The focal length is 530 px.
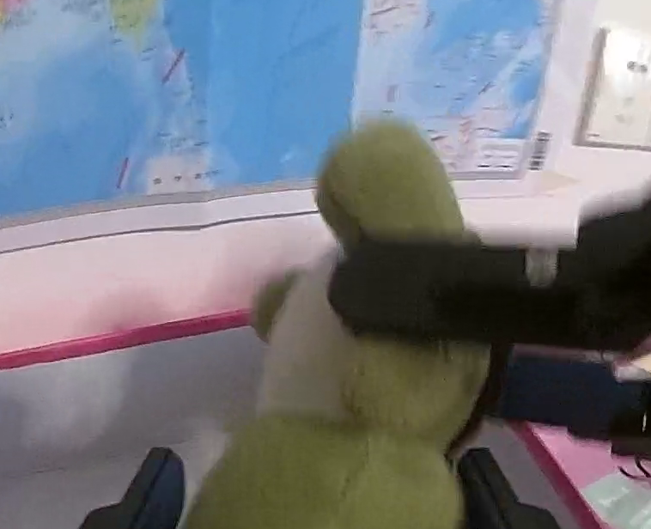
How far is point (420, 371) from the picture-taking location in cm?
8.1

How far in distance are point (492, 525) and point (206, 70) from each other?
0.21m

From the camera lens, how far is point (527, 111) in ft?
1.01

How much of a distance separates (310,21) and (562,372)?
0.19 meters

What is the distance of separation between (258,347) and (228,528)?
0.652 feet

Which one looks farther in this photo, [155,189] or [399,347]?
[155,189]

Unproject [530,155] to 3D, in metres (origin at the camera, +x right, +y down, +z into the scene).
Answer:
(0.135, -0.075, 0.329)

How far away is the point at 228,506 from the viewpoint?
0.247 feet

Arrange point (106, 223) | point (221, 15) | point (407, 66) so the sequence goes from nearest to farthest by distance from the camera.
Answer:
point (221, 15) < point (106, 223) < point (407, 66)

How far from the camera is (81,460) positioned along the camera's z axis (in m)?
0.26

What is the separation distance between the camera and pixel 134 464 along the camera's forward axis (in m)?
0.27

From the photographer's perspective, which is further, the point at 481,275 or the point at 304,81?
the point at 304,81

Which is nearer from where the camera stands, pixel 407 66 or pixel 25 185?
pixel 25 185

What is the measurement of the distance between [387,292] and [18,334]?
24.3 centimetres

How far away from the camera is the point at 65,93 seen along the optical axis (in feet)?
0.66

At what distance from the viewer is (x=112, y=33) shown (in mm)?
195

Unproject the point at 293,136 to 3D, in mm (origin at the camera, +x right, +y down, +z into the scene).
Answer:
(-16, -64, 258)

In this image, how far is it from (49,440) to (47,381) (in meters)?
0.04

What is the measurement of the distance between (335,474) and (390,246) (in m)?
0.04

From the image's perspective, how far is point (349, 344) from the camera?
84mm

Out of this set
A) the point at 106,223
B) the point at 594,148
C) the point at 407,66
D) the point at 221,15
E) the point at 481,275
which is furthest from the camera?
the point at 594,148

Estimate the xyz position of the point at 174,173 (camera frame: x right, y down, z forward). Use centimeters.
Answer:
(-7.1, -4.4, 24.3)

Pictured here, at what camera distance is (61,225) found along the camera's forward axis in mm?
231
